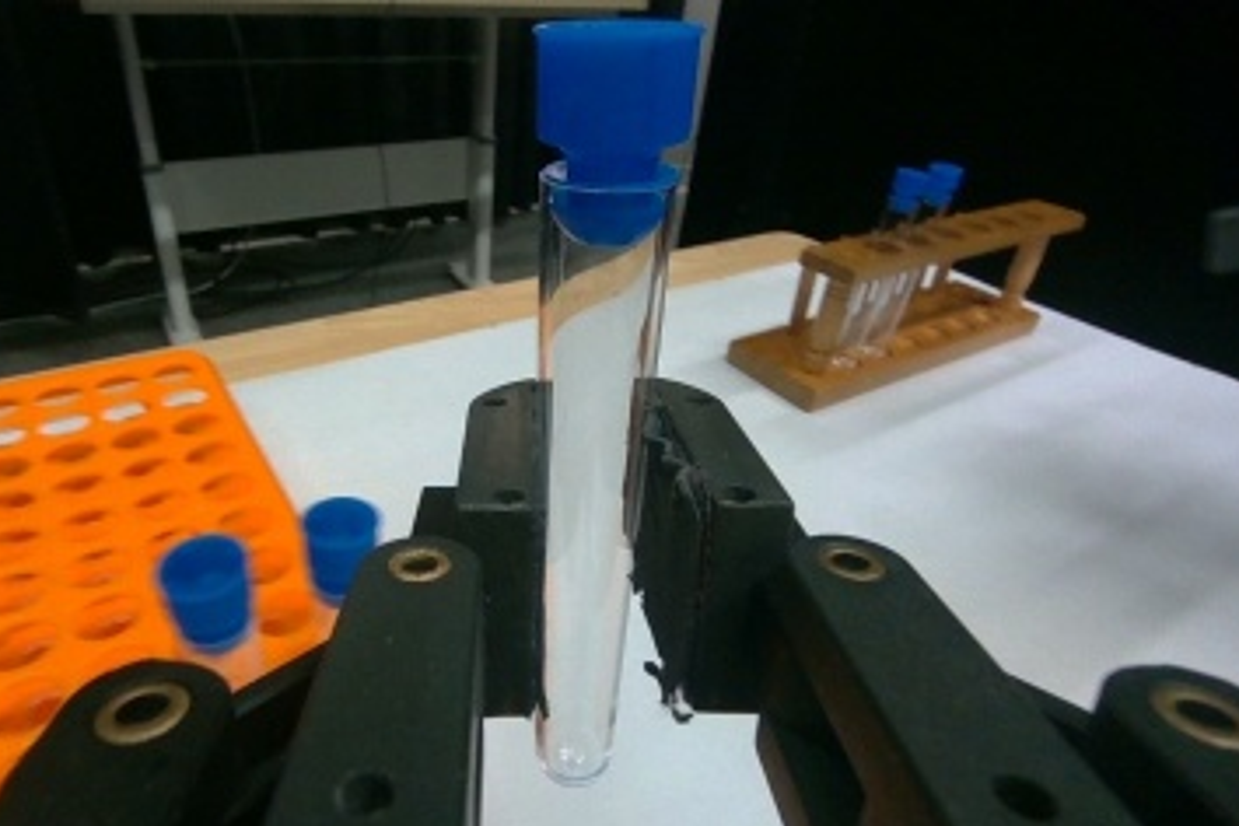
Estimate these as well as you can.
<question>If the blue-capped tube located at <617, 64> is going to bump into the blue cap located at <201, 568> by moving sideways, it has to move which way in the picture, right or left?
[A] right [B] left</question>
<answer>[B] left</answer>
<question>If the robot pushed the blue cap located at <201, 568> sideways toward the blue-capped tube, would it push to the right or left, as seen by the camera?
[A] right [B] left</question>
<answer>[A] right</answer>
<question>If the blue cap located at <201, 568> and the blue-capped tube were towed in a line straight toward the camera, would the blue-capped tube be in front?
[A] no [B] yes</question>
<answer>[B] yes</answer>
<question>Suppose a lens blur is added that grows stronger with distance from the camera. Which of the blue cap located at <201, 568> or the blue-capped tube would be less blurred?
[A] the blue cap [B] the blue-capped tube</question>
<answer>[B] the blue-capped tube</answer>
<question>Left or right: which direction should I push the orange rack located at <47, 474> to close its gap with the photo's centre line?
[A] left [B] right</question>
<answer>[B] right</answer>
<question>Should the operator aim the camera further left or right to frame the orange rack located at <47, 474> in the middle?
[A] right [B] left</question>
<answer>[B] left</answer>
